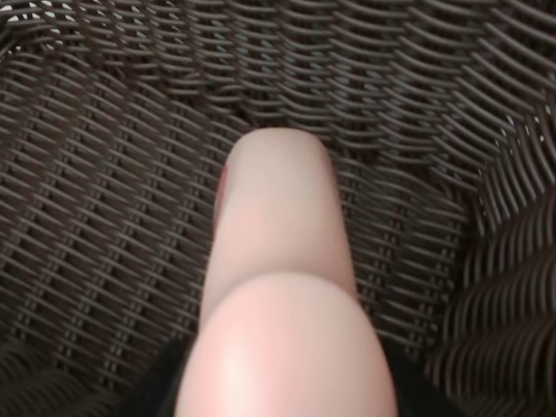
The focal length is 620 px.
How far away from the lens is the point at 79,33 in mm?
272

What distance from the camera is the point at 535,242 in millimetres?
196

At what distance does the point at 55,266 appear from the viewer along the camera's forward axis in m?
0.255

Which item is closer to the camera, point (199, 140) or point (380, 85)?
point (380, 85)

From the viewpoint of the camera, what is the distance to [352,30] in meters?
0.217

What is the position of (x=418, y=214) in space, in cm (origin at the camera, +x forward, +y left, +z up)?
(25.5, -5.7, -0.3)

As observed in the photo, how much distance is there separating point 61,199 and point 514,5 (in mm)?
188

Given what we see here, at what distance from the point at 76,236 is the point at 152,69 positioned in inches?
3.10

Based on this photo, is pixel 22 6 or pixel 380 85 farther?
pixel 22 6

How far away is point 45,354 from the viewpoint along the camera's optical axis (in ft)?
0.353

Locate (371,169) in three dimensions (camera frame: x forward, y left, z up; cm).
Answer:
(26.6, -4.0, 1.7)

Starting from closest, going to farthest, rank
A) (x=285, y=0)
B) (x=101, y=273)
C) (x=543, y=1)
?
(x=543, y=1), (x=285, y=0), (x=101, y=273)

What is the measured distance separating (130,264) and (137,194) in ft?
0.102

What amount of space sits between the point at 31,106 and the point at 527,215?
21.0cm

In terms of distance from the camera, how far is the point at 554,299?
0.545ft

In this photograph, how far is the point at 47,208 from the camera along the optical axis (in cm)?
26.5

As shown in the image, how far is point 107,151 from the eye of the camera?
272 millimetres

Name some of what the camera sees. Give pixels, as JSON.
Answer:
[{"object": "pink bottle", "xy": [279, 302]}]
